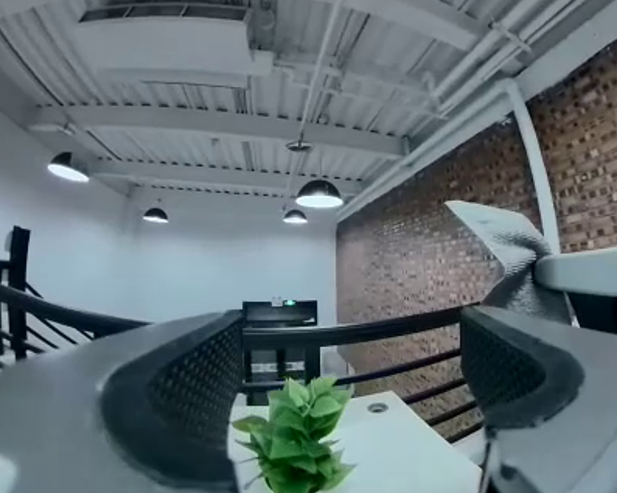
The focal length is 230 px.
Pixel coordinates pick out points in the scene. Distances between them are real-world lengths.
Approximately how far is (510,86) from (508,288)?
2011 millimetres

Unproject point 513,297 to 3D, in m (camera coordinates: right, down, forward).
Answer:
(0.155, 0.048, 0.142)

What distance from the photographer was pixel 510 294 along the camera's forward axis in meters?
0.143

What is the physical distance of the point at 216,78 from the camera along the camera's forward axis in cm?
164.3

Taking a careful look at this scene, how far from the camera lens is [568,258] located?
0.102 meters

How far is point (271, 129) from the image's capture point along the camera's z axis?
2645 mm

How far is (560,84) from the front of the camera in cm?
78.2

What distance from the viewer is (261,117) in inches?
103.23

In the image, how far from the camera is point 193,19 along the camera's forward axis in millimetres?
1068

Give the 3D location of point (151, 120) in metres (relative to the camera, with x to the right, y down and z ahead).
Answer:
(-1.991, -1.418, 2.444)

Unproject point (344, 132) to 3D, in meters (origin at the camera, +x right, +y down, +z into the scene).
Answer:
(0.428, -1.462, 2.771)

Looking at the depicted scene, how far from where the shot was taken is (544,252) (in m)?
0.127

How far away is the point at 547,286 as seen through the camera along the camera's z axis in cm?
12.5
